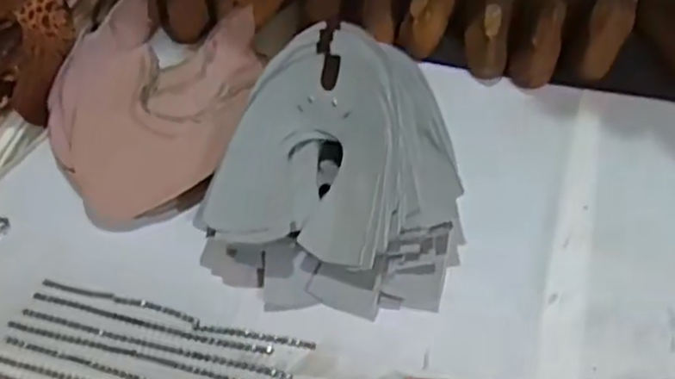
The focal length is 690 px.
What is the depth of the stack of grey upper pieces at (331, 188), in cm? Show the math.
Edges: (351, 23), (352, 314)
Actual span ≈ 22.8 cm
Apparent span = √((352 - 351)² + (314 - 23)²) = 291 px
Depth = focal length · actual span / apparent span = 690 · 22.8 / 291 = 54.1 cm
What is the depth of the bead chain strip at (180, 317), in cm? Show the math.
Edges: (42, 283), (311, 349)
Actual span ≈ 20.6 cm
Apparent span = √((311 - 42)² + (349 - 283)²) = 277 px
Depth = focal length · actual span / apparent span = 690 · 20.6 / 277 = 51.3 cm
